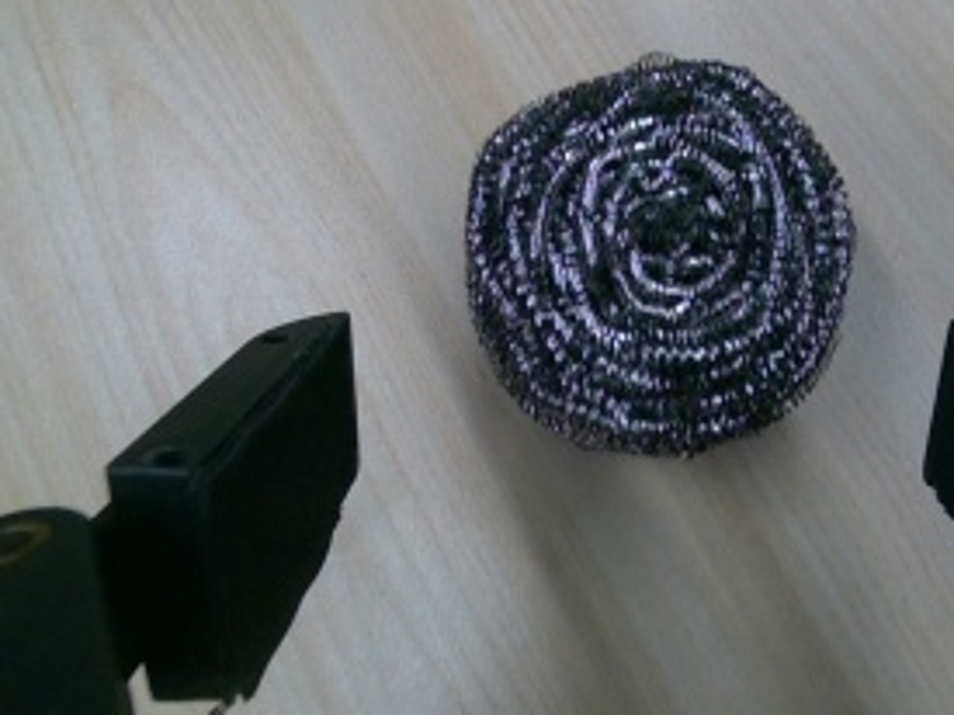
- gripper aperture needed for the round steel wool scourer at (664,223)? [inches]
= 2.2
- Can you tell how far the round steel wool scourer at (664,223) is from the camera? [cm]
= 10.3
